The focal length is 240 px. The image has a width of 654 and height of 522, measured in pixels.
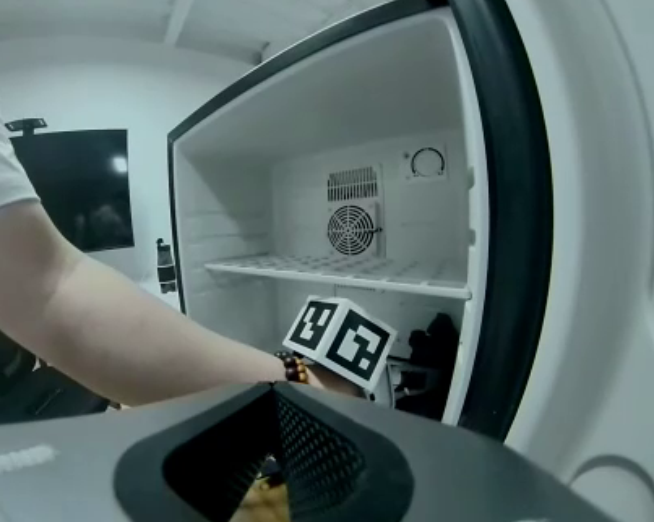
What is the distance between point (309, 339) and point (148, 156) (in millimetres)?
1927

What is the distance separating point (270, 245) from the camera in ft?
1.60

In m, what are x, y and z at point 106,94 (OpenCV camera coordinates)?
(-1.541, -1.257, 1.123)

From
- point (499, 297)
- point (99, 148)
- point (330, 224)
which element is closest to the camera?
point (499, 297)

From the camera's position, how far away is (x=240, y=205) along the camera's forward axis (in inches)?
16.55

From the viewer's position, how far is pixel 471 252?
0.549ft

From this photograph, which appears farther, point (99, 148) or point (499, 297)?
point (99, 148)

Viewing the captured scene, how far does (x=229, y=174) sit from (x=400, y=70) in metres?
0.32

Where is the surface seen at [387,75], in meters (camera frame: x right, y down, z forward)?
(0.061, -0.166, 0.194)

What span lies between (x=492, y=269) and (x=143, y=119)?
216.2 centimetres

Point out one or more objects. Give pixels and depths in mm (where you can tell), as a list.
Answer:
- shelf [333,273]
- marker cube [336,338]: 217 mm

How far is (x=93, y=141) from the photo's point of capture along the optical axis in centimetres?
90.4

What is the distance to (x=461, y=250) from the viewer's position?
32.2cm

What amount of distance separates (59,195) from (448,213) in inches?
65.94

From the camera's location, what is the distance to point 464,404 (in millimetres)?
153

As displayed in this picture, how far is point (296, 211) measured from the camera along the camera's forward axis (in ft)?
1.51

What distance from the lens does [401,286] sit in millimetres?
210

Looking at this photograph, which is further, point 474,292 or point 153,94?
point 153,94
